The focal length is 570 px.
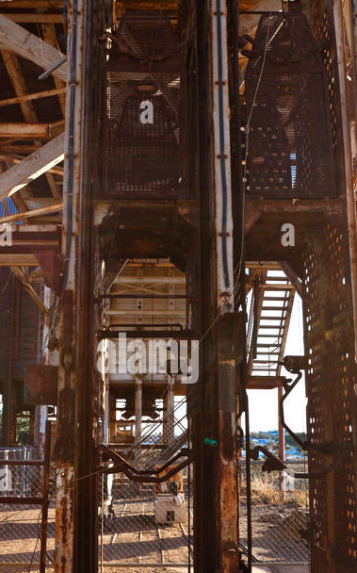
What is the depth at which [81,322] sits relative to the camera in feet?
16.8

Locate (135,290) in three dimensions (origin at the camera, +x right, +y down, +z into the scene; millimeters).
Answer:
(-1576, 275, 20568)

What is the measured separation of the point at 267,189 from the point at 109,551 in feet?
31.6

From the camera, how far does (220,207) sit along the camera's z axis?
5.21 m

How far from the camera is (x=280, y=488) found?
935 inches

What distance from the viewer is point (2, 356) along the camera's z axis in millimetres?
26801

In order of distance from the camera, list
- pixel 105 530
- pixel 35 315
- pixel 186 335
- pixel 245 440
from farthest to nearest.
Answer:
pixel 35 315 → pixel 105 530 → pixel 186 335 → pixel 245 440

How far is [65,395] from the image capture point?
15.4 ft

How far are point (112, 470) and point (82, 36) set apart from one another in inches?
162

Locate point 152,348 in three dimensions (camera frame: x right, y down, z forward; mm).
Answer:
(-915, 2189, 19272)

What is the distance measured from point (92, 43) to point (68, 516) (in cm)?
513

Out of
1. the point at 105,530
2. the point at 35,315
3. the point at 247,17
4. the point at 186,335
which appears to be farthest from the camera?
the point at 35,315

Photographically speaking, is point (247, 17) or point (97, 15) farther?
point (247, 17)

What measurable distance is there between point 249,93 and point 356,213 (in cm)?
197

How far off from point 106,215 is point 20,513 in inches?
588

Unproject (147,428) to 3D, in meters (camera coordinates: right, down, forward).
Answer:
(-1.54, 7.08, 27.21)

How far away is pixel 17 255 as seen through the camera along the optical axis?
12979 mm

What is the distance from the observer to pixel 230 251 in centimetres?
512

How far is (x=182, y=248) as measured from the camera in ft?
22.6

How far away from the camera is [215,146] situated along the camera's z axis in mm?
5427

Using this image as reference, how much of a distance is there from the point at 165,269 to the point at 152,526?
8.70 m

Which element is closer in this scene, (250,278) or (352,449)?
(352,449)

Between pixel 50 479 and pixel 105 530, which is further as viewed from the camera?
pixel 105 530
